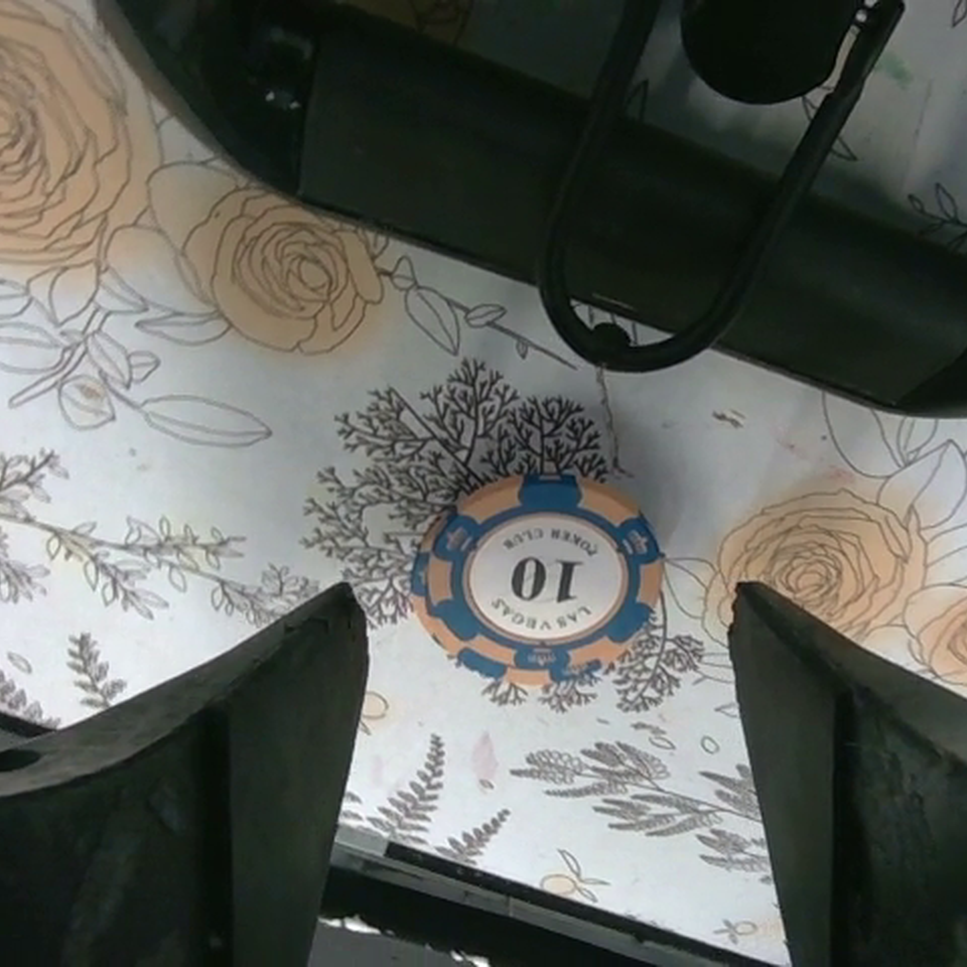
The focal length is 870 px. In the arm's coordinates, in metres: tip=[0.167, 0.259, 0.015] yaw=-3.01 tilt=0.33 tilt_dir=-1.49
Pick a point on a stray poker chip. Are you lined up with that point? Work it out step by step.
Stray poker chip: pixel (540, 555)
Spot straight below the gripper: (547, 595)
Offset right in the image ≈ -0.001 m
Offset up in the image ≈ 0.008 m
Image right, in the arm's axes = (cos(yaw), sin(yaw)) = (cos(-3.01), sin(-3.01)) = (-0.991, -0.131)
Image up, in the arm's axes = (-sin(yaw), cos(yaw)) = (0.131, -0.991)
Move = offset right × image right + offset up × image up = -0.001 × (-0.991, -0.131) + 0.008 × (0.131, -0.991) = (0.002, -0.008) m
New position = tip + move = (0.167, 0.259) + (0.002, -0.008) = (0.169, 0.251) m
Length of the move = √(0.002² + (-0.008)²) = 0.008 m
Lined up (within 0.02 m)? 0.008 < 0.02, so yes
